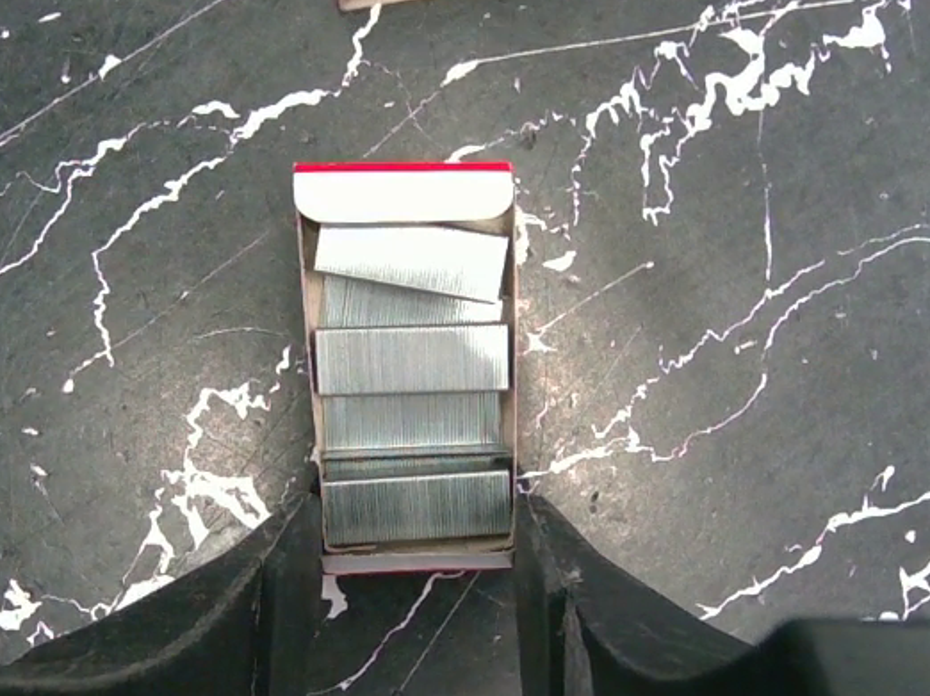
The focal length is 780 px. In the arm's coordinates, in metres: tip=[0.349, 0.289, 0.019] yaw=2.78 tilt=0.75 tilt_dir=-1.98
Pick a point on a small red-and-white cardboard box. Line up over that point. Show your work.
Small red-and-white cardboard box: at (358, 193)
Where the gripper would land: (416, 510)
Gap right in the picture: about -0.009 m
Gap up in the picture: about 0.058 m
Picture right, in the arm's axes = (cos(yaw), sin(yaw)) = (cos(2.78), sin(2.78)) = (-0.935, 0.354)
Picture up, in the arm's axes = (-sin(yaw), cos(yaw)) = (-0.354, -0.935)
Move = gap right * picture right + gap up * picture up = -0.009 * (-0.935, 0.354) + 0.058 * (-0.354, -0.935) = (-0.012, -0.057) m
Goal = tip + move = (0.349, 0.289) + (-0.012, -0.057) = (0.337, 0.232) m
Length of the move = sqrt((-0.012)^2 + (-0.057)^2) = 0.058 m
Lined up to begin with (within 0.02 m)? 0.058 >= 0.02, so no
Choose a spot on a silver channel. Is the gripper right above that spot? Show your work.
Silver channel: at (453, 504)
Where the gripper would land: (416, 510)
Gap right in the picture: about 0.007 m
Gap up in the picture: about 0.002 m
Picture right, in the arm's axes = (cos(yaw), sin(yaw)) = (cos(2.78), sin(2.78)) = (-0.935, 0.354)
Picture up, in the arm's axes = (-sin(yaw), cos(yaw)) = (-0.354, -0.935)
Move = gap right * picture right + gap up * picture up = 0.007 * (-0.935, 0.354) + 0.002 * (-0.354, -0.935) = (-0.007, 0.001) m
Goal = tip + move = (0.349, 0.289) + (-0.007, 0.001) = (0.342, 0.290) m
Length of the move = sqrt((-0.007)^2 + 0.001^2) = 0.007 m
Lined up (within 0.02 m)? 0.007 < 0.02, so yes
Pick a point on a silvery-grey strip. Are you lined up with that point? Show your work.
Silvery-grey strip: at (448, 358)
Where the gripper would land: (416, 510)
Gap right in the picture: about 0.006 m
Gap up in the picture: about 0.029 m
Picture right, in the arm's axes = (cos(yaw), sin(yaw)) = (cos(2.78), sin(2.78)) = (-0.935, 0.354)
Picture up, in the arm's axes = (-sin(yaw), cos(yaw)) = (-0.354, -0.935)
Move = gap right * picture right + gap up * picture up = 0.006 * (-0.935, 0.354) + 0.029 * (-0.354, -0.935) = (-0.016, -0.025) m
Goal = tip + move = (0.349, 0.289) + (-0.016, -0.025) = (0.333, 0.264) m
Length of the move = sqrt((-0.016)^2 + (-0.025)^2) = 0.030 m
Lined up (within 0.02 m)? 0.030 >= 0.02, so no
